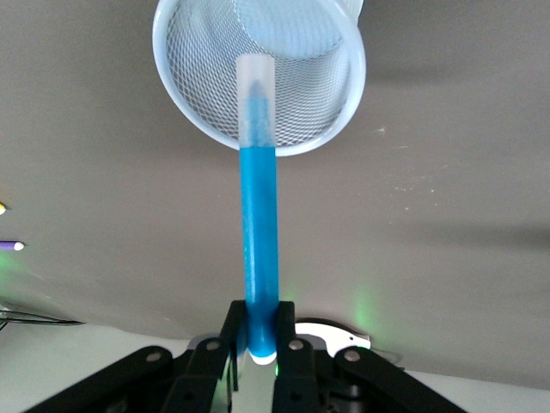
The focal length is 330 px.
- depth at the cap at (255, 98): 12.7cm
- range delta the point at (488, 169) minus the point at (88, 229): -22.6cm
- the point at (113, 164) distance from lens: 36.6cm
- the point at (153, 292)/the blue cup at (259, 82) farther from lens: the point at (153, 292)
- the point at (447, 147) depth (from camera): 26.6cm
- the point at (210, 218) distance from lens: 41.5cm
